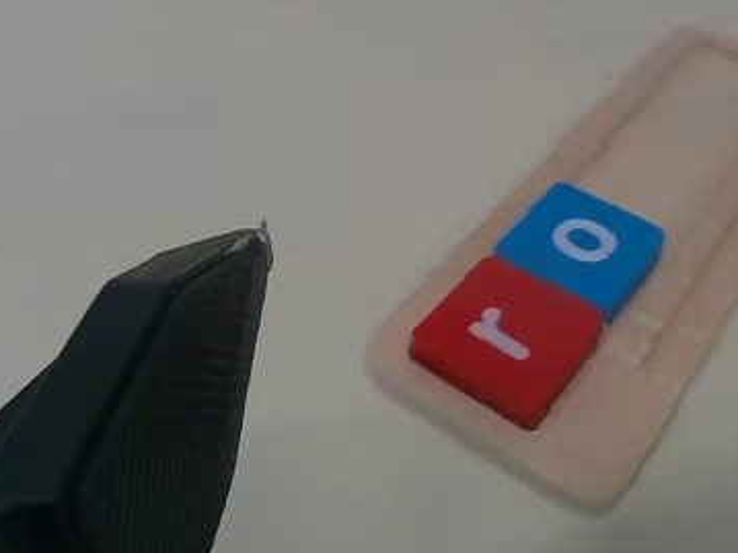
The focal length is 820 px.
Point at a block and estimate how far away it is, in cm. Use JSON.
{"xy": [506, 338], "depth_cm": 18.2}
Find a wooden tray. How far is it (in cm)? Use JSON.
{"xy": [708, 138], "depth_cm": 26.0}
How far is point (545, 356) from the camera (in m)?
0.178
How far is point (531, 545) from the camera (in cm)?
15.8
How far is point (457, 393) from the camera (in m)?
0.179
